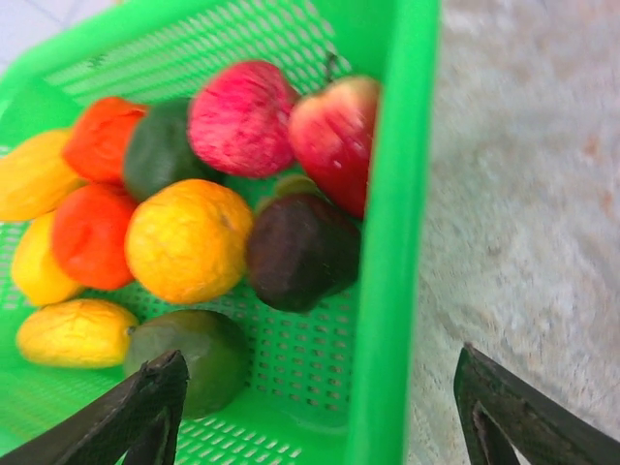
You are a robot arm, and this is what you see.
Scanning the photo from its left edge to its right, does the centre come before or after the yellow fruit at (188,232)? after
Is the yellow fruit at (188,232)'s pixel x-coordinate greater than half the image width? no
